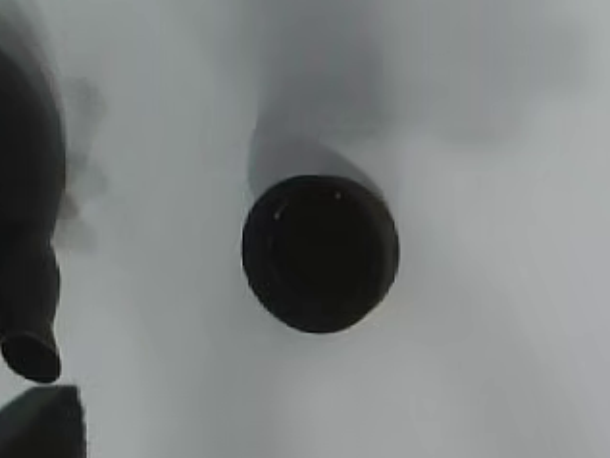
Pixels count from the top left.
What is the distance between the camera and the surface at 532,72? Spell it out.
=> twenty-eight centimetres
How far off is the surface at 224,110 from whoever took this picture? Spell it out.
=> thirty-one centimetres
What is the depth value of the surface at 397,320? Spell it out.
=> thirty centimetres
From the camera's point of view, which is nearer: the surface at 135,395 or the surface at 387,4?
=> the surface at 387,4
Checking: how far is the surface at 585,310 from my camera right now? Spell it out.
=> twenty-eight centimetres
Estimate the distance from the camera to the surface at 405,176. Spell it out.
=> twenty-nine centimetres
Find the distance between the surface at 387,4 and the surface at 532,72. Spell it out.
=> five centimetres
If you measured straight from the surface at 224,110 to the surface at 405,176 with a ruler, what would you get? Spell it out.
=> six centimetres
